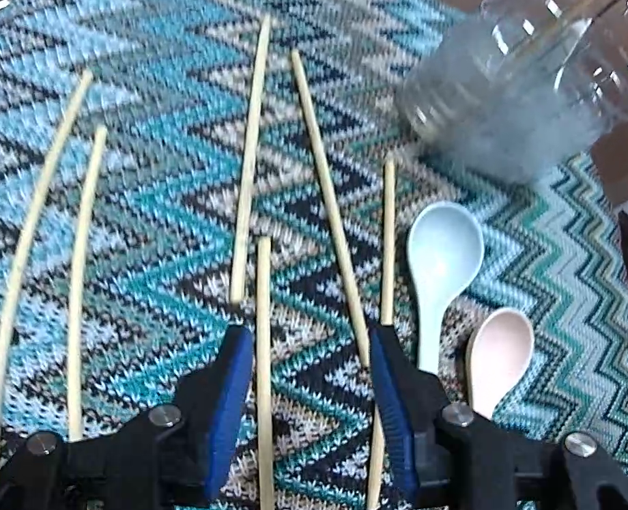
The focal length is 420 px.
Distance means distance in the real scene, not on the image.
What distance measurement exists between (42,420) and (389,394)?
12.9 cm

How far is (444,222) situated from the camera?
0.23m

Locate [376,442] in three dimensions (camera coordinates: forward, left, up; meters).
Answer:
(0.182, -0.029, -0.089)

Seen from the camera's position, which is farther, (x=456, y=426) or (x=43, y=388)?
(x=43, y=388)

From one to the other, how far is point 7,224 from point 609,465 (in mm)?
212

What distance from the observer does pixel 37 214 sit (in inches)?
5.84

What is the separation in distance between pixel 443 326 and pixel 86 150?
0.680ft

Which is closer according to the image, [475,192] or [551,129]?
[551,129]

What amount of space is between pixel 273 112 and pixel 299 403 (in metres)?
0.15

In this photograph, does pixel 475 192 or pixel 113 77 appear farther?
pixel 475 192

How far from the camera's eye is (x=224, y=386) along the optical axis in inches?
3.60

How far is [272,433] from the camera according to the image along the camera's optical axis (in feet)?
0.55

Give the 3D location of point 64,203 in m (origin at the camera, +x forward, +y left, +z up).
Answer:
(0.159, 0.109, 0.021)

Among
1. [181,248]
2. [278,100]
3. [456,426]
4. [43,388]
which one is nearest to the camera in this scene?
[456,426]

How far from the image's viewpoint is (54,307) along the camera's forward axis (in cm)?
14.4

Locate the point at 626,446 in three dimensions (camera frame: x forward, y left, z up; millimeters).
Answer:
(279, -290, -185)

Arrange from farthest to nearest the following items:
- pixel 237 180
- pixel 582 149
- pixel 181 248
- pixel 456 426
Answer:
1. pixel 582 149
2. pixel 237 180
3. pixel 181 248
4. pixel 456 426

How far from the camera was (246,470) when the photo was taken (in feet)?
0.51

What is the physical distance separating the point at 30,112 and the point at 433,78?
0.763 ft

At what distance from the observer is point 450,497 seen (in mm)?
67

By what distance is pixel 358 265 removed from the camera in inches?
8.47

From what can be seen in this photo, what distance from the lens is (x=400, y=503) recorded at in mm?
178

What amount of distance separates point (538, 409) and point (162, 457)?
0.26 m
